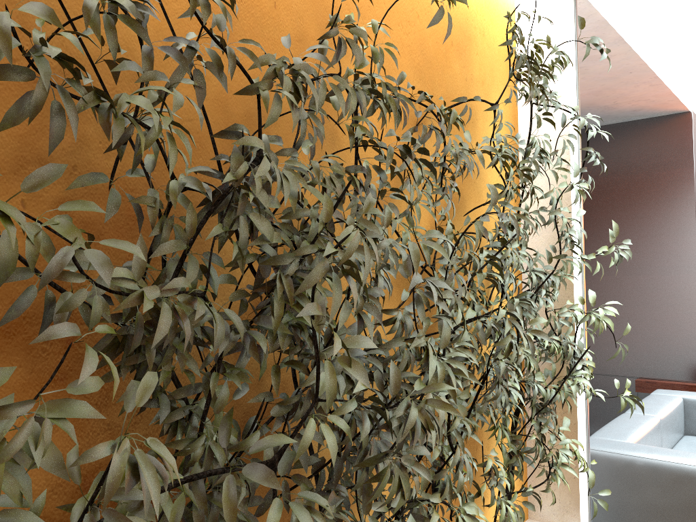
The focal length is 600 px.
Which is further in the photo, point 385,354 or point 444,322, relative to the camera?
point 385,354

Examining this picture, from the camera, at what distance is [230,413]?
1.02 meters

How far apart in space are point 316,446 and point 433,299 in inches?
26.4

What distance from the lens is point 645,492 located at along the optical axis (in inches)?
119

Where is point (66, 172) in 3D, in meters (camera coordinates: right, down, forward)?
(-0.57, -0.18, 1.21)

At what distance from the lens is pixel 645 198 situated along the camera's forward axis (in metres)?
5.55

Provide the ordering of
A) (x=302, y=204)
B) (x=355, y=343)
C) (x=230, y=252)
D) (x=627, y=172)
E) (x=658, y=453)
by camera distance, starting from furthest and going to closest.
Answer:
(x=627, y=172) → (x=658, y=453) → (x=230, y=252) → (x=302, y=204) → (x=355, y=343)

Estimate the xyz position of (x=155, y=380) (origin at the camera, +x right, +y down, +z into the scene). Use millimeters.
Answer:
(-270, 168, 845)

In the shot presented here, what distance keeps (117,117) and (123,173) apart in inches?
14.8

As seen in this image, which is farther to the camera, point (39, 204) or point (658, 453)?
point (658, 453)

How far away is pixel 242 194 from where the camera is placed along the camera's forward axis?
3.83 feet

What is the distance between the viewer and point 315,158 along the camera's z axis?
5.91 feet

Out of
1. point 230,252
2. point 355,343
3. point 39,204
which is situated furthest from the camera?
point 230,252

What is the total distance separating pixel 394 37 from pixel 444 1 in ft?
1.46

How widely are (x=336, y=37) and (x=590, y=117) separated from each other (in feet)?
4.07

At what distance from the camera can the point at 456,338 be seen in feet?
5.18

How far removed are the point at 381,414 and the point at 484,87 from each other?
6.43 ft

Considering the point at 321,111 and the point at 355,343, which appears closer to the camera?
the point at 355,343

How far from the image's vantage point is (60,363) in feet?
2.55

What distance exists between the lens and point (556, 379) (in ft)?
9.37

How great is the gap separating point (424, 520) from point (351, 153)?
1.10 m

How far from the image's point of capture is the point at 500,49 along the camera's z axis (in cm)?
285

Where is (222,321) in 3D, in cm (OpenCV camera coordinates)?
(-23, 11, 110)
